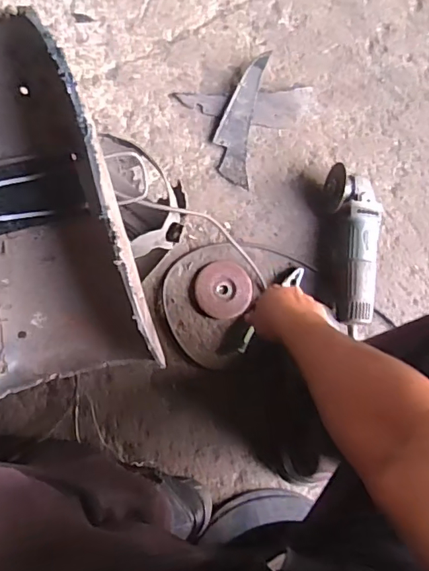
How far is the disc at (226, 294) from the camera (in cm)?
81.1
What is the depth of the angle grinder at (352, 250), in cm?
80.1
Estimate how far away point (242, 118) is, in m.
0.815
